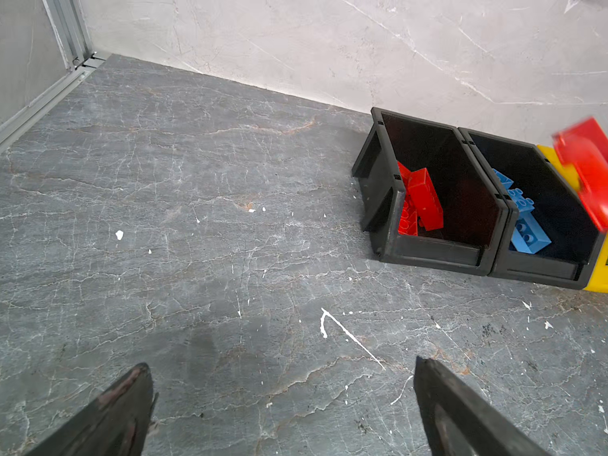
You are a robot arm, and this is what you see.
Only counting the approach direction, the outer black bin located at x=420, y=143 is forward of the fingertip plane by 12 inches.
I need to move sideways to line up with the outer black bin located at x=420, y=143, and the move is 7 inches to the right.
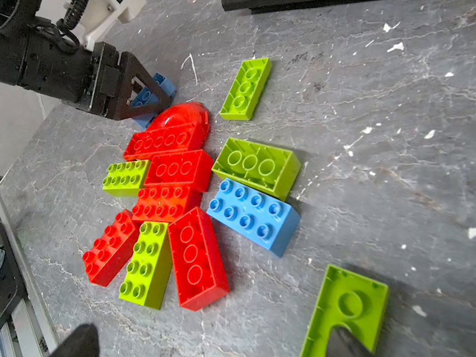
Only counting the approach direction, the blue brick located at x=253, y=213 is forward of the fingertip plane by 5 inches.
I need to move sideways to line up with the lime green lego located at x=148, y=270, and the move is 2 inches to the left.
